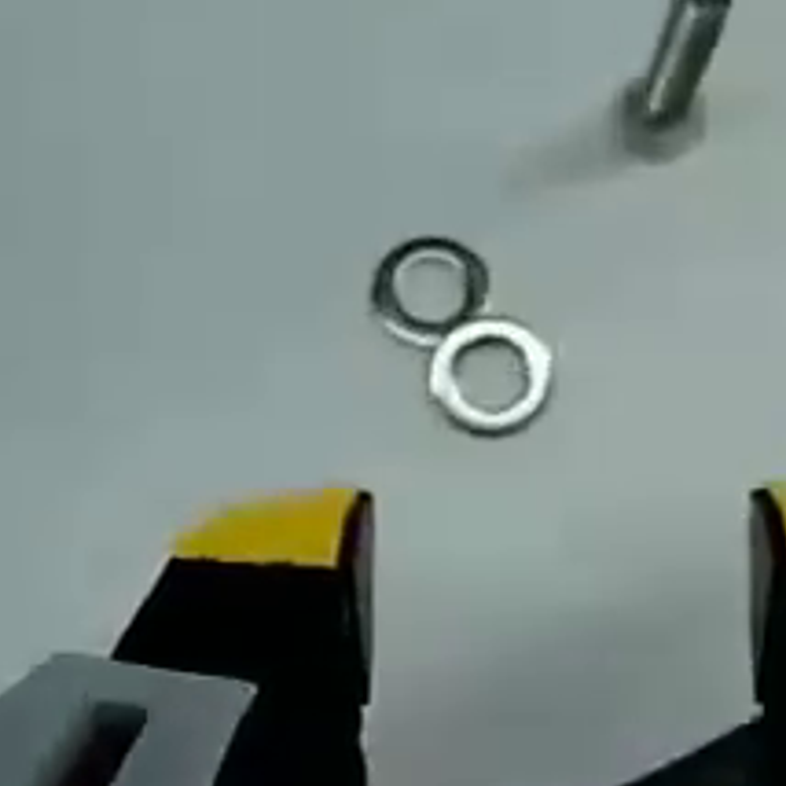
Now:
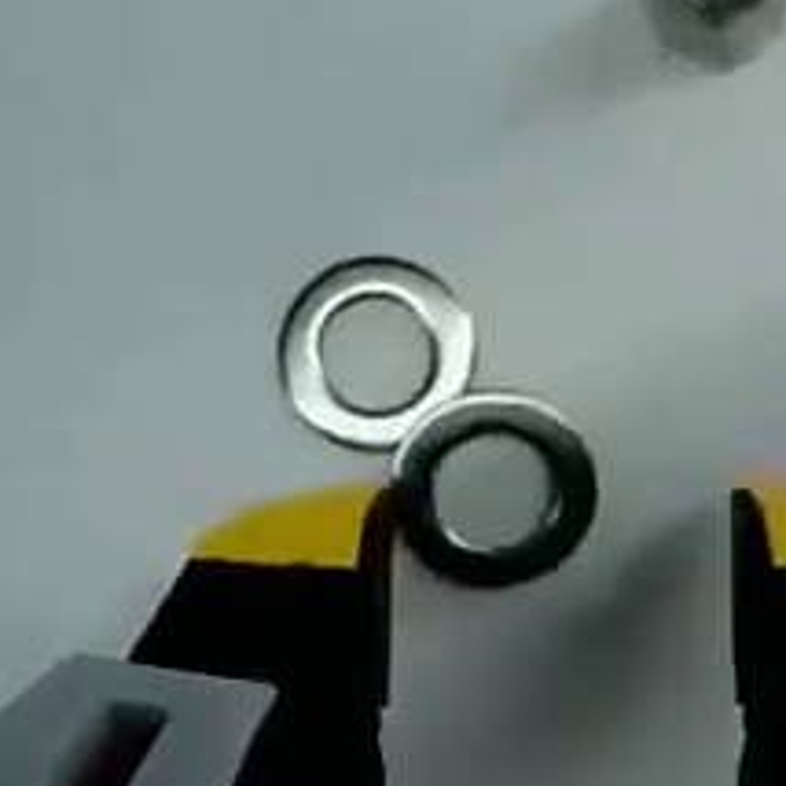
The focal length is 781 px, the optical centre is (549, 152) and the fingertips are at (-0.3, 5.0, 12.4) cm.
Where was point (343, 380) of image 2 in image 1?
[409, 304]
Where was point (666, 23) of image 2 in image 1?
[626, 131]
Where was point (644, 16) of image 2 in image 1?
[613, 126]
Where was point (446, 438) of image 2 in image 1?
[466, 344]
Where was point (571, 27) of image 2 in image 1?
[561, 133]
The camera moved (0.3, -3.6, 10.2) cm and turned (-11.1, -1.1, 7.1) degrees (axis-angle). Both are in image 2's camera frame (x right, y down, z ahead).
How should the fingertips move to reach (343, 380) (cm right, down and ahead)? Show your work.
In image 1: (409, 304)
Lens distortion: large, but it has little effect on this depth
With the camera's turn undone = (409, 304) rotated by (11.1, 1.1, -7.1) degrees = (437, 166)
Shift in y = 166 - 380 = -214 px
Pixels from centre = 166 - 152 = 14 px
Depth = (focal length * move down - pixels from centre * move ahead) / shift = (781 * (-3.6) - 14 * 10.2) / (-214) = (-2811.6 - 142.8) / (-214) = -2954.4 / (-214) = 13.8 cm
Right of the camera: about -3.8 cm
Down from the camera: about 4.2 cm
From the fingertips = (right, down, depth) - fingertips = (-3.8, 4.2, 13.8) - (-0.3, 5.0, 12.4) = (-3.5, -0.8, 1.4) cm
If I closed now, would that point be between the fingertips? maybe
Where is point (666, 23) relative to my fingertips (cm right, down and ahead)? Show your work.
In image 1: (626, 131)
Lens distortion: small
With the camera's turn undone = (626, 131) rotated by (11.1, 1.1, -7.1) degrees = (631, -34)
Shift in y = -34 - 23 = -57 px
Pixels from centre = -34 - 152 = -186 px
Depth = (focal length * move down - pixels from centre * move ahead) / shift = (781 * (-3.6) - (-186) * 10.2) / (-57) = (-2811.6 - (-1897.2)) / (-57) = -914.4 / (-57) = 16.0 cm
Right of the camera = (x - centre x) * depth / focal length = (666 - 549) * 16.0 / 781 = 2.4 cm
Down from the camera = (y - centre y) * depth / focal length = (23 - 152) * 16.0 / 781 = -2.6 cm
From the fingertips = (right, down, depth) - fingertips = (2.4, -2.6, 16.0) - (-0.3, 5.0, 12.4) = (2.7, -7.6, 3.6) cm
If I closed now, would that point be between the fingertips? no
